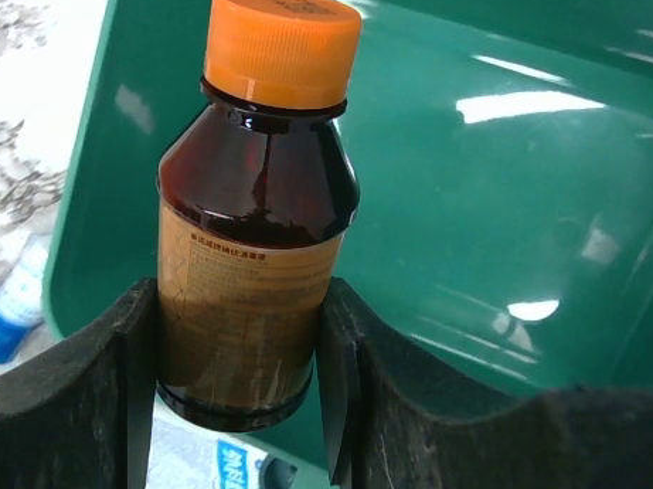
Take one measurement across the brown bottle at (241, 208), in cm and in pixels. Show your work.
Real span ≈ 3.9 cm
Opposite edges: (160, 207), (354, 210)
Span in the image = √((354 − 160)² + (210 − 207)²) = 194 px
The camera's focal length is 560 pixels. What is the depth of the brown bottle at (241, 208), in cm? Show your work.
Distance from the camera = focal length × real span / span in the image = 560 × 3.9 / 194 = 11.3 cm
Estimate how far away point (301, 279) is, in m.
0.114
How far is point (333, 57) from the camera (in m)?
0.097
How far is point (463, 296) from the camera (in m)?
0.260
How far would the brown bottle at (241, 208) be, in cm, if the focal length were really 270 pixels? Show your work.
Distance from the camera = focal length × real span / span in the image = 270 × 3.9 / 194 = 5.4 cm
